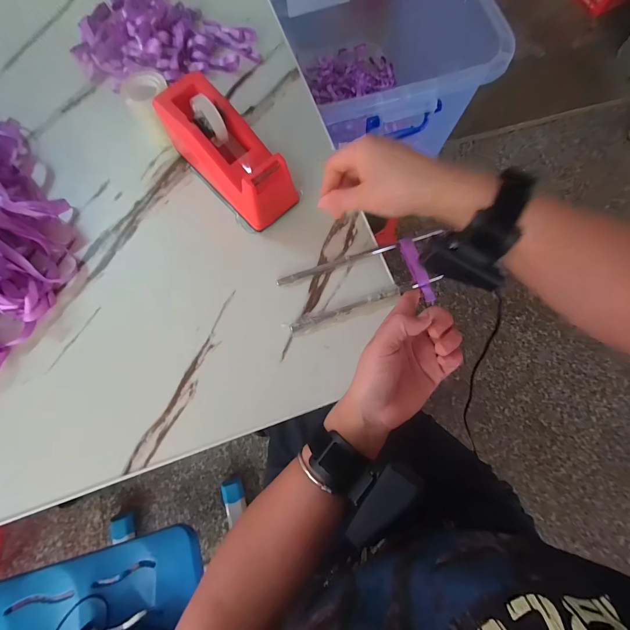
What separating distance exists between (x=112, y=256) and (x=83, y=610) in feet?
1.863

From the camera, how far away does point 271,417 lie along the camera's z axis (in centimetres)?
30.1

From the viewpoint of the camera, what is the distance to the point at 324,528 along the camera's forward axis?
256 millimetres

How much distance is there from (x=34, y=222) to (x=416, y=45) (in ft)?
2.510

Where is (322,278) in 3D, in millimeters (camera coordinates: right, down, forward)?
(8, -38, 337)

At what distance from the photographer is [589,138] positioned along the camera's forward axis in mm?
1190

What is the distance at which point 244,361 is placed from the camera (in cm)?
31.6

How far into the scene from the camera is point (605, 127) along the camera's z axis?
115.7cm

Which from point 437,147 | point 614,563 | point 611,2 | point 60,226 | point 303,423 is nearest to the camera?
point 303,423

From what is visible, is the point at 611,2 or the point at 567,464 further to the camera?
the point at 611,2

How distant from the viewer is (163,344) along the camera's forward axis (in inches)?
15.07

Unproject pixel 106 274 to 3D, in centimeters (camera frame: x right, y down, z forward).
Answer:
(-22.0, -4.3, 34.2)

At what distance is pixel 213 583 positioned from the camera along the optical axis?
242mm

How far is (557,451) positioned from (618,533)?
9.38 inches

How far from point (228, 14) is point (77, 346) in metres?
0.467

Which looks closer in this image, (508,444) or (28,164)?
(28,164)

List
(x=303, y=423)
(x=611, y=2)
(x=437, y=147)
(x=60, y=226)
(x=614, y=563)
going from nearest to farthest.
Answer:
(x=303, y=423), (x=60, y=226), (x=437, y=147), (x=614, y=563), (x=611, y=2)

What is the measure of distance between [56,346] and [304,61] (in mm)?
764

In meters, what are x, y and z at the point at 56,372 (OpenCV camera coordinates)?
(-0.266, 0.059, 0.333)

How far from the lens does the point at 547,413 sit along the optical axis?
0.969m

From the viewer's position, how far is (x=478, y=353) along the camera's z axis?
3.403ft

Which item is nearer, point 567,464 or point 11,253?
point 11,253

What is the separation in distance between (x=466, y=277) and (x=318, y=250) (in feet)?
0.487
